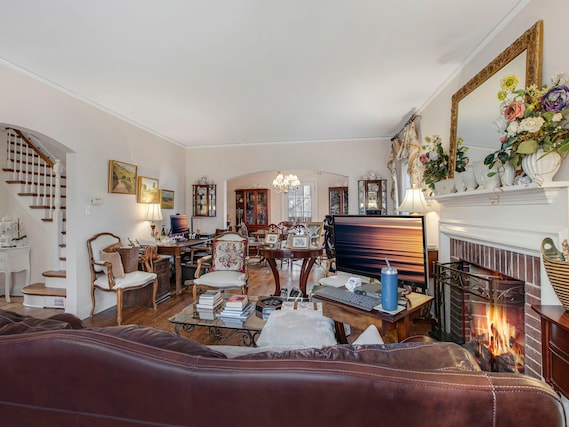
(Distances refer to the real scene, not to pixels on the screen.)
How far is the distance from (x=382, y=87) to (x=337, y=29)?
1293 mm

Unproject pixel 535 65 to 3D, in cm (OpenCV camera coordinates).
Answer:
(147, -87, 174)

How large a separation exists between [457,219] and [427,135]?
146 cm

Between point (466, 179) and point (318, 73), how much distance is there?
1671mm

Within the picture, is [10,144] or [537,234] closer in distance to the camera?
[537,234]

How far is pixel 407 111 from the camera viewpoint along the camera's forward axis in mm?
4038

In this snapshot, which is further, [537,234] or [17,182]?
[17,182]

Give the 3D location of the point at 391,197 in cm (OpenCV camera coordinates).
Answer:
(195, -29, 529)

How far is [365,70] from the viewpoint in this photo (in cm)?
282

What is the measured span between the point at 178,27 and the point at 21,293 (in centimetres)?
463

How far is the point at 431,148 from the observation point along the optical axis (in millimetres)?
3027

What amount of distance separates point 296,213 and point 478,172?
752cm

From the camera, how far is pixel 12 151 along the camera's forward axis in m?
4.20

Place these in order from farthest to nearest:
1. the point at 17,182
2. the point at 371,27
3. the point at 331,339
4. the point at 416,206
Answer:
1. the point at 17,182
2. the point at 416,206
3. the point at 371,27
4. the point at 331,339

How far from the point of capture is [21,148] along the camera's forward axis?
4311mm

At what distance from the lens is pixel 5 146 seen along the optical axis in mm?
4128

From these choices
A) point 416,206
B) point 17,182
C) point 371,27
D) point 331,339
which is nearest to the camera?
point 331,339

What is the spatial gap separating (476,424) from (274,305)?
72.2 inches

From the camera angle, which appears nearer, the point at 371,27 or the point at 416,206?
the point at 371,27

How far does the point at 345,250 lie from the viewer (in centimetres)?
198

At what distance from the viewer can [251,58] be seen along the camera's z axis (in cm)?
253

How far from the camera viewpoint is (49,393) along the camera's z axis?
713 mm

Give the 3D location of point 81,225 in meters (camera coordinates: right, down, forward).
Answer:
(-2.39, 0.14, 3.23)
